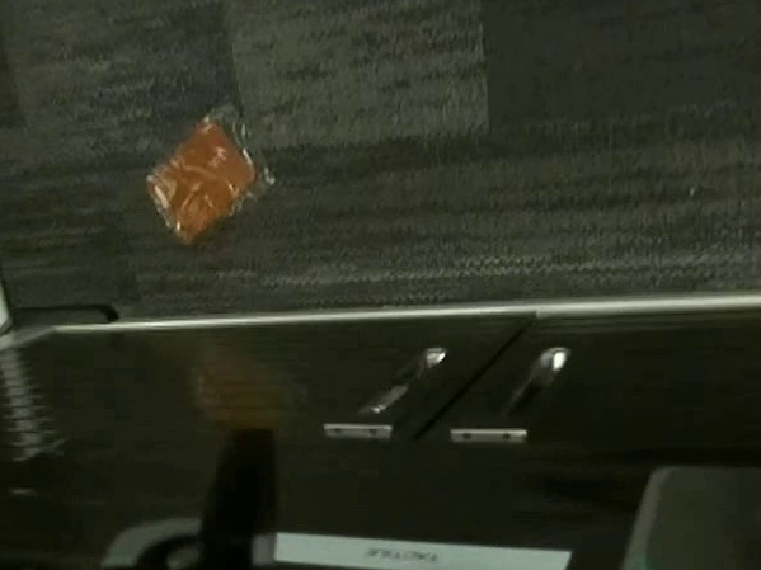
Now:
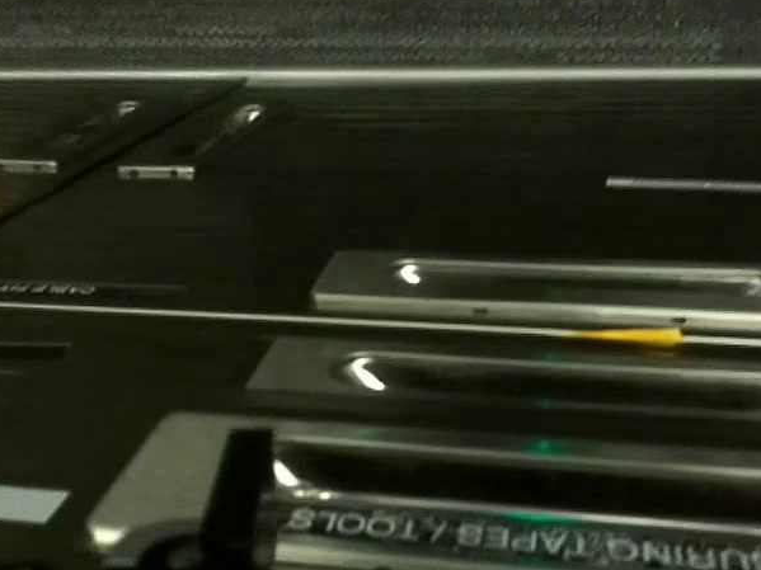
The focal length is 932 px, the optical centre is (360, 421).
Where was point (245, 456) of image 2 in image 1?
on the gripper
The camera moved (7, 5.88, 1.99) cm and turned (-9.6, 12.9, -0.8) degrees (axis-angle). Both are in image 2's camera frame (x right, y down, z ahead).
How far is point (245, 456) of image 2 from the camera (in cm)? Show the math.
Same point in image 1: it moves with the camera, so can't triangulate
Depth ~ 14.3 cm
